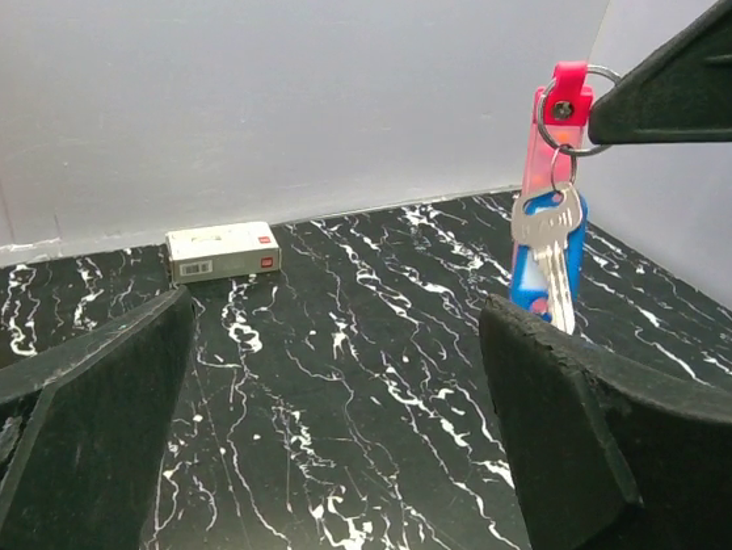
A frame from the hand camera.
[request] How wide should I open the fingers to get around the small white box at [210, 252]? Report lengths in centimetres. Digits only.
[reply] 6
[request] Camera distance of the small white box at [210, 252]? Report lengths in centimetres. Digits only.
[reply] 53
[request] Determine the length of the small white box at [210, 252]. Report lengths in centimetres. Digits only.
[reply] 11
